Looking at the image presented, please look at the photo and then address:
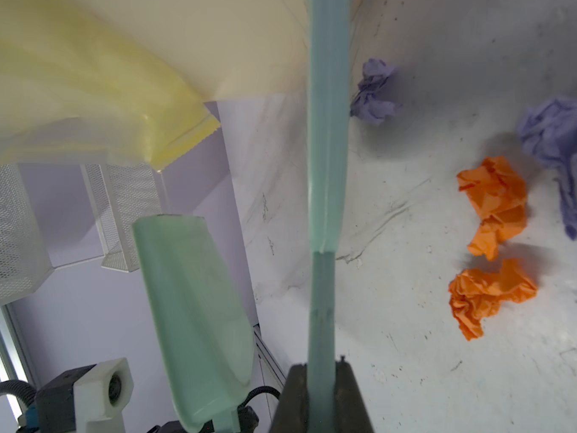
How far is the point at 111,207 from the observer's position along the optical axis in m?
0.411

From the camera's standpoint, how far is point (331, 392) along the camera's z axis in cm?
7.7

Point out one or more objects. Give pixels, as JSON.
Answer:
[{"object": "green brush", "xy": [325, 188]}]

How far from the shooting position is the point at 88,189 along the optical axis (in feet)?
1.694

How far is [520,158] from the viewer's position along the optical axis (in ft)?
0.358

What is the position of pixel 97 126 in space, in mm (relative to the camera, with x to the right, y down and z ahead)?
(-101, -45, 165)

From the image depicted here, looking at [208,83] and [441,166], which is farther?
[208,83]

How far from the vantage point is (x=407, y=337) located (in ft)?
0.643

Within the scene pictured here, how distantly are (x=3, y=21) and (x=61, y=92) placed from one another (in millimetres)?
28

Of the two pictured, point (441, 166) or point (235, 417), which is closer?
point (441, 166)

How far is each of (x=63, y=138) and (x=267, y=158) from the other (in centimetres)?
23.6

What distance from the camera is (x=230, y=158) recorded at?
1.831 ft

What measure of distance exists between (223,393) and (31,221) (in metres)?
0.475

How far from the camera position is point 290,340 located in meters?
0.458

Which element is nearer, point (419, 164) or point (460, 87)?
point (460, 87)

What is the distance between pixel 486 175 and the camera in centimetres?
11.8

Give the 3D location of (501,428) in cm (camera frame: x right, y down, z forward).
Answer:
(11.4, 10.6, 14.3)

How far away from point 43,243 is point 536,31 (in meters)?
0.627
